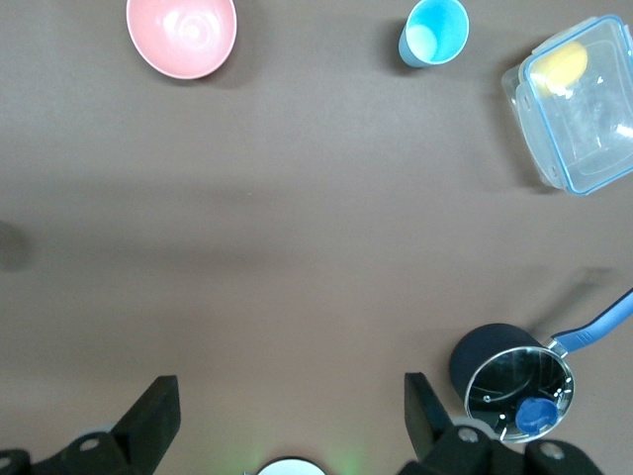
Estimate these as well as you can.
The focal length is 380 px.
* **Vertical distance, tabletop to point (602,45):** 5cm
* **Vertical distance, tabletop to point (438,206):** 0cm
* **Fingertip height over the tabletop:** 43cm
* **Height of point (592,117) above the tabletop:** 5cm
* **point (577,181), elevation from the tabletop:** 6cm
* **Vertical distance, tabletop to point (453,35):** 3cm
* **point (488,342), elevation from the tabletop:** 3cm
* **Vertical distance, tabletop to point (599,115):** 5cm
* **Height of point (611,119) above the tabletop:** 5cm
